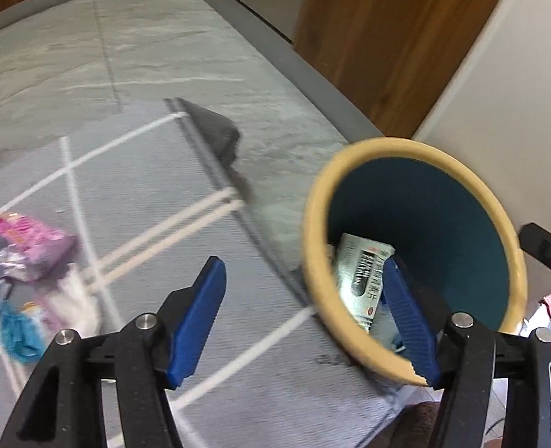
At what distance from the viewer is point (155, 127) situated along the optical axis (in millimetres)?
295

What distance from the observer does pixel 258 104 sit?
682 mm

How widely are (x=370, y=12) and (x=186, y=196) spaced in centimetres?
46.9

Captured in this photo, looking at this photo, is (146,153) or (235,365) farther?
(146,153)

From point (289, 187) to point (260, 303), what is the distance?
378 millimetres

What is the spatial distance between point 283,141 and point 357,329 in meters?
0.51

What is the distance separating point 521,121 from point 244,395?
0.38m

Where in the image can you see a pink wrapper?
(26, 248)

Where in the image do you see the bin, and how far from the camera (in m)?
[406,145], 0.303 m

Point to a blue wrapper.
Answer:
(19, 330)

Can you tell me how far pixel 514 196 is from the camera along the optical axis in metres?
0.28

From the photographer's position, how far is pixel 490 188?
306mm

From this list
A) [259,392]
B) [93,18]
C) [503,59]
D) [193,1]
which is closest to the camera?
[259,392]

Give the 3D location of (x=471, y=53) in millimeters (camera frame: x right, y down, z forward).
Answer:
(223, -191, 248)

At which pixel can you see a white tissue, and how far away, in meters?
(75, 300), 0.203 meters

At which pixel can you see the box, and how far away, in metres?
[361,274], 0.372 metres

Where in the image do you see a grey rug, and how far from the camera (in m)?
(137, 212), 0.249 m

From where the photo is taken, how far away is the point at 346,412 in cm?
19.5

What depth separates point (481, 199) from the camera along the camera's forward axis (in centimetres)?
29.7

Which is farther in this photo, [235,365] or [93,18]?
[93,18]

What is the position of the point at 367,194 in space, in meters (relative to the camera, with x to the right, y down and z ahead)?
(0.110, -0.034, 0.344)

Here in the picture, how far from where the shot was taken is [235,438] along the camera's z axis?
0.17 meters

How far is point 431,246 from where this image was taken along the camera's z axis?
386 mm
